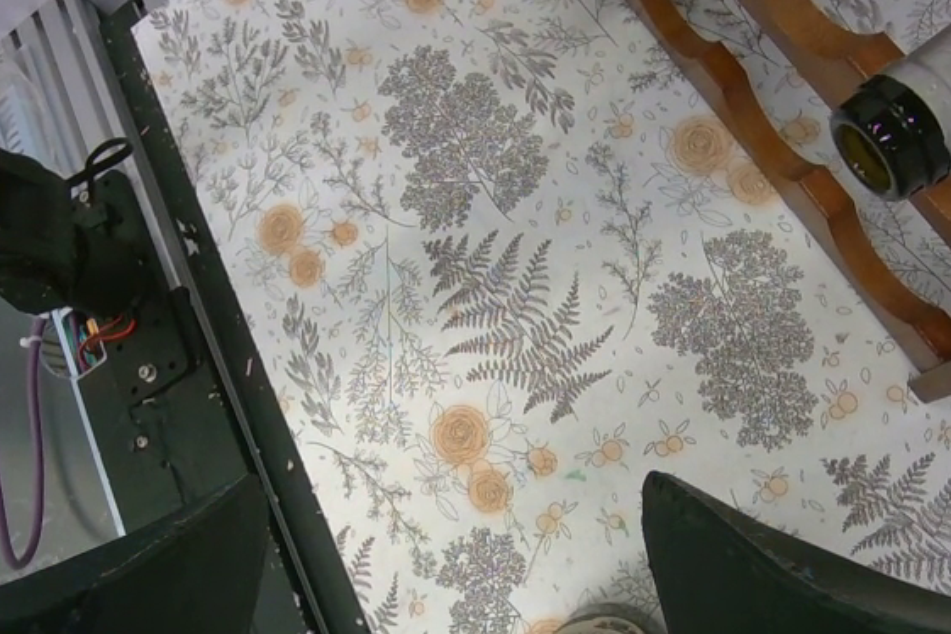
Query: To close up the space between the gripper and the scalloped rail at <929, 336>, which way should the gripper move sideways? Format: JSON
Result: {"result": "right"}
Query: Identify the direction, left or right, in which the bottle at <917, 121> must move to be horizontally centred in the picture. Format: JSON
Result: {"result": "left"}
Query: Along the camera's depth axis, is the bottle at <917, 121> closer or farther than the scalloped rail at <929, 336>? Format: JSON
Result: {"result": "closer"}
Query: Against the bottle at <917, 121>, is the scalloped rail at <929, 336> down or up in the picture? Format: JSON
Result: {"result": "down"}
